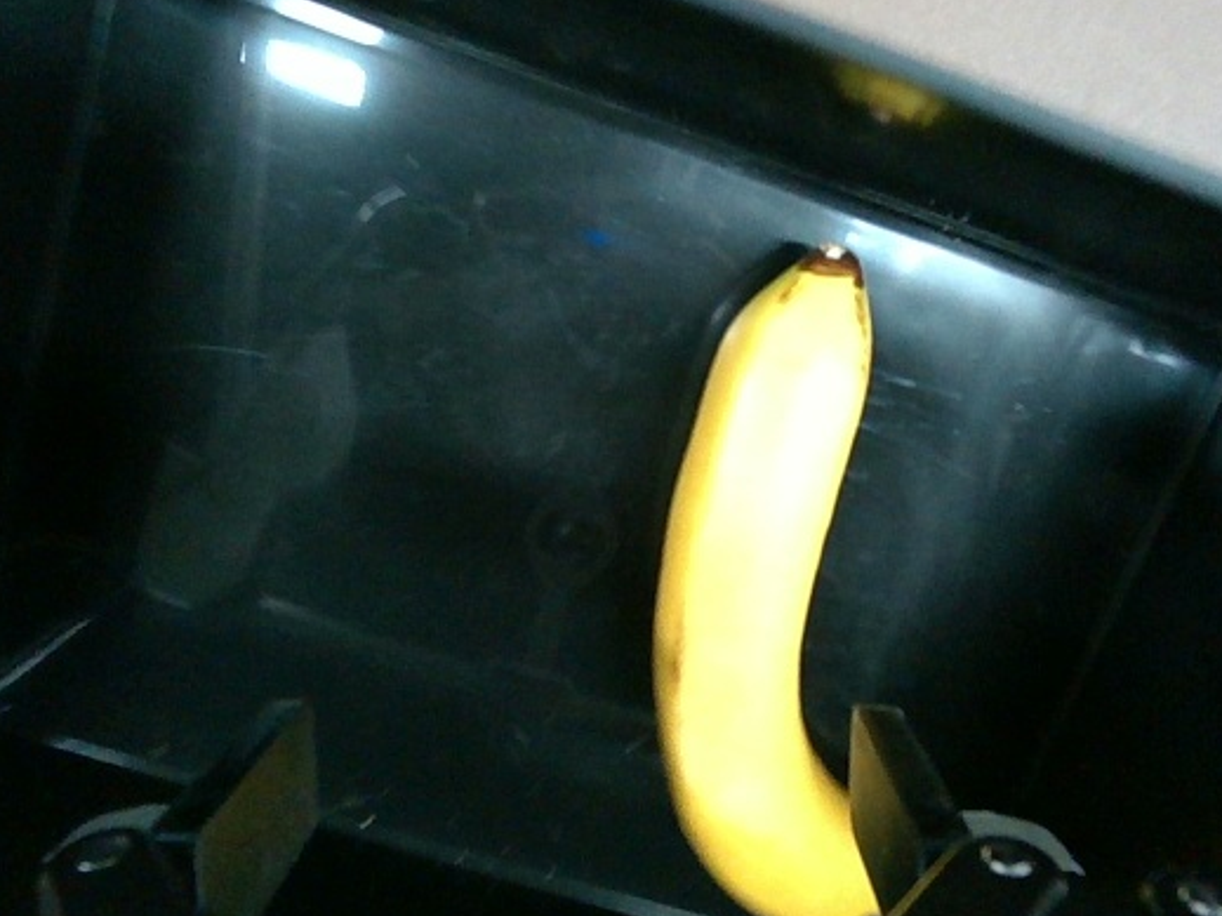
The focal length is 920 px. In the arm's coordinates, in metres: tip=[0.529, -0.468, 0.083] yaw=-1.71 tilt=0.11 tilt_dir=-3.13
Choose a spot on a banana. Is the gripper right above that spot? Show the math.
Banana: at (761, 811)
Where the gripper would land: (598, 574)
Error right in the image ≈ 0.039 m
Error up in the image ≈ -0.047 m
Image right, in the arm's axes = (cos(yaw), sin(yaw)) = (cos(-1.71), sin(-1.71)) = (-0.139, -0.990)
Image up, in the arm's axes = (-sin(yaw), cos(yaw)) = (0.990, -0.139)
Move = error right × image right + error up × image up = 0.039 × (-0.139, -0.990) + (-0.047) × (0.990, -0.139) = (-0.052, -0.032) m
Goal = tip + move = (0.529, -0.468) + (-0.052, -0.032) = (0.477, -0.500) m
Distance to move = √((-0.052)² + (-0.032)²) = 0.061 m
Lined up (within 0.02 m)? 0.061 ≥ 0.02, so no
